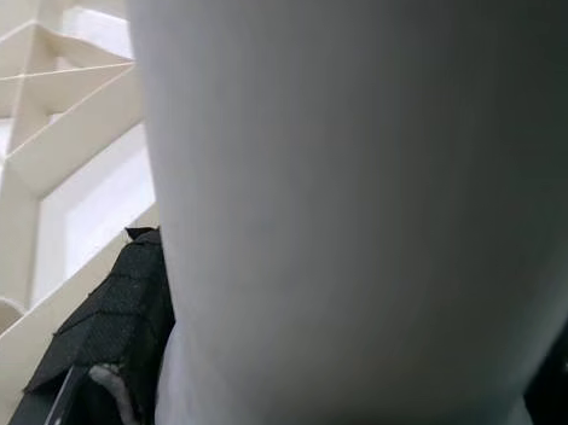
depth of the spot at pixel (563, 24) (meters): 0.05
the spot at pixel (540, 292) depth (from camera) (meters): 0.06
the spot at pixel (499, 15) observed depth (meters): 0.05
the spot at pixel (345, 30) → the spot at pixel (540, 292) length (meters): 0.04
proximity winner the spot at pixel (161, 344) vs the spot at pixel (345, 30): spot at pixel (345, 30)
